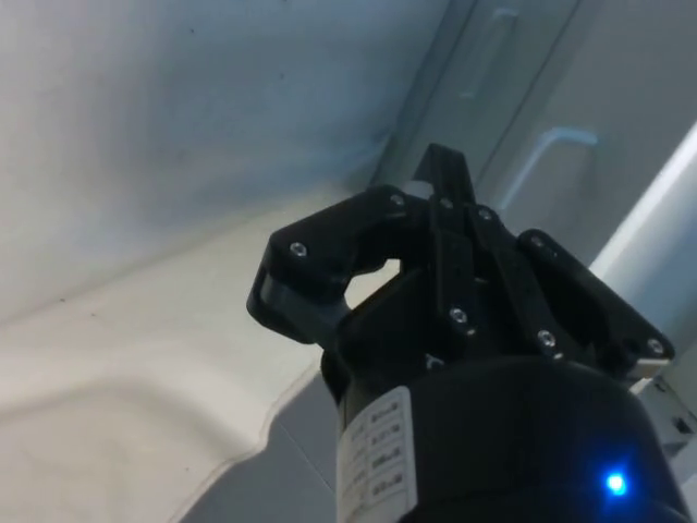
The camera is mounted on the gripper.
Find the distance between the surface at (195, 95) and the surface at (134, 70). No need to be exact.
5 centimetres
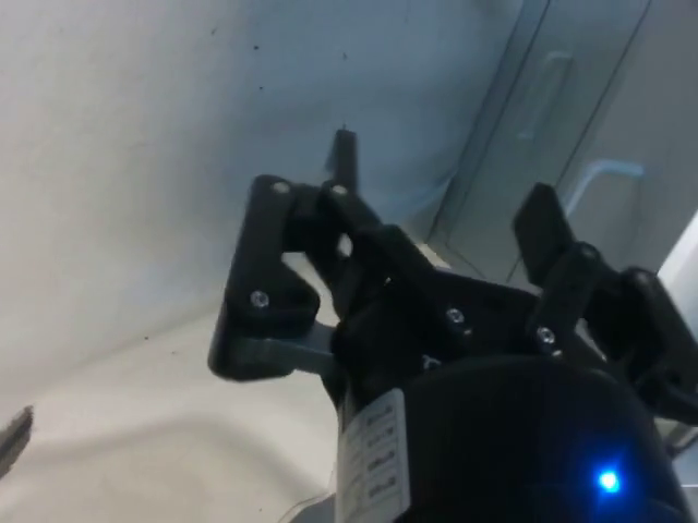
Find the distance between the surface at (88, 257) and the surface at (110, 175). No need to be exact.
6 centimetres
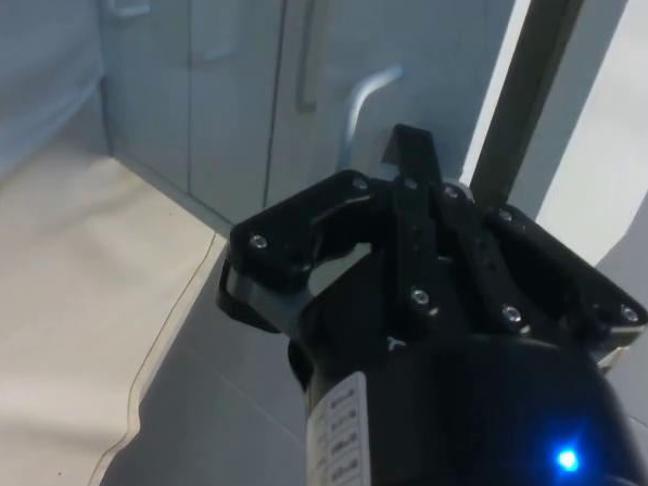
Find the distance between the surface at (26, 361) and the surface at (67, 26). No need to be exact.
30 centimetres
